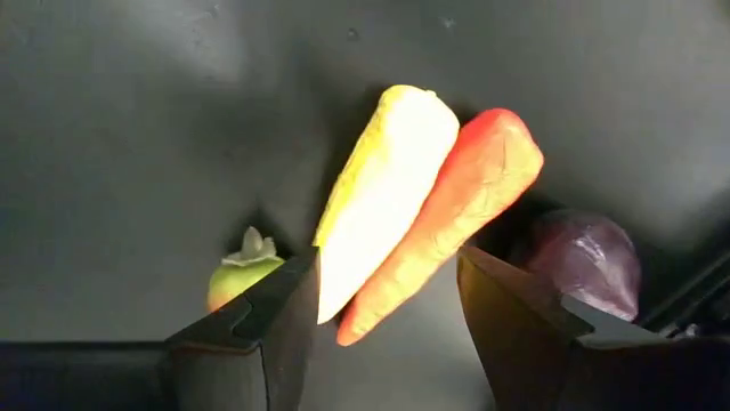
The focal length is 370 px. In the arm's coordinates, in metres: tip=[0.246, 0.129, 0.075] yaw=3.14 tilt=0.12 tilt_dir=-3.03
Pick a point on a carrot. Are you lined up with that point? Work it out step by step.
Carrot: at (451, 211)
Spot straight below the gripper: (373, 204)
Gap right in the image ≈ 0.035 m
Gap up in the image ≈ -0.005 m
Image right, in the arm's axes = (cos(yaw), sin(yaw)) = (cos(3.14), sin(3.14)) = (-1.000, 0.002)
Image up, in the arm's axes = (-sin(yaw), cos(yaw)) = (-0.002, -1.000)
Move = gap right × image right + gap up × image up = 0.035 × (-1.000, 0.002) + (-0.005) × (-0.002, -1.000) = (-0.035, 0.005) m
Goal = tip + move = (0.246, 0.129) + (-0.035, 0.005) = (0.211, 0.134) m
Distance to move = √((-0.035)² + 0.005²) = 0.035 m
Lined up (within 0.02 m)? 0.035 ≥ 0.02, so no
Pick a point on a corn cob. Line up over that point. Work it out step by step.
Corn cob: at (382, 187)
Spot straight below the gripper: (373, 204)
Gap right in the image ≈ 0.004 m
Gap up in the image ≈ 0.008 m
Image right, in the arm's axes = (cos(yaw), sin(yaw)) = (cos(3.14), sin(3.14)) = (-1.000, 0.002)
Image up, in the arm's axes = (-sin(yaw), cos(yaw)) = (-0.002, -1.000)
Move = gap right × image right + gap up × image up = 0.004 × (-1.000, 0.002) + 0.008 × (-0.002, -1.000) = (-0.004, -0.008) m
Goal = tip + move = (0.246, 0.129) + (-0.004, -0.008) = (0.242, 0.121) m
Distance to move = √((-0.004)² + (-0.008)²) = 0.009 m
Lined up before moving (within 0.02 m)? 0.009 < 0.02, so yes
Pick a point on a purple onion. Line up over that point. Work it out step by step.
Purple onion: at (582, 260)
Spot straight below the gripper: (373, 204)
Gap right in the image ≈ 0.097 m
Gap up in the image ≈ -0.029 m
Image right, in the arm's axes = (cos(yaw), sin(yaw)) = (cos(3.14), sin(3.14)) = (-1.000, 0.002)
Image up, in the arm's axes = (-sin(yaw), cos(yaw)) = (-0.002, -1.000)
Move = gap right × image right + gap up × image up = 0.097 × (-1.000, 0.002) + (-0.029) × (-0.002, -1.000) = (-0.097, 0.029) m
Goal = tip + move = (0.246, 0.129) + (-0.097, 0.029) = (0.149, 0.158) m
Distance to move = √((-0.097)² + 0.029²) = 0.101 m
Lined up before moving (within 0.02 m)? 0.101 ≥ 0.02, so no
